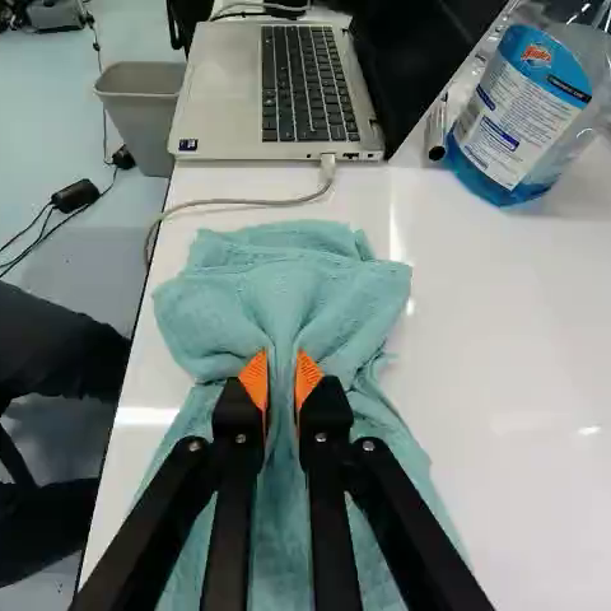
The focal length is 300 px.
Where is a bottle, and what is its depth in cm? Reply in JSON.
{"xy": [522, 107], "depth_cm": 23.3}
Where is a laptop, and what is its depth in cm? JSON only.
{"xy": [274, 88], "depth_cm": 36.0}
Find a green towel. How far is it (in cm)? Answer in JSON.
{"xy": [279, 274], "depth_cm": 22.7}
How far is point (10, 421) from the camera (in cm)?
92.5
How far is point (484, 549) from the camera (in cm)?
16.3
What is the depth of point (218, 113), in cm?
33.3
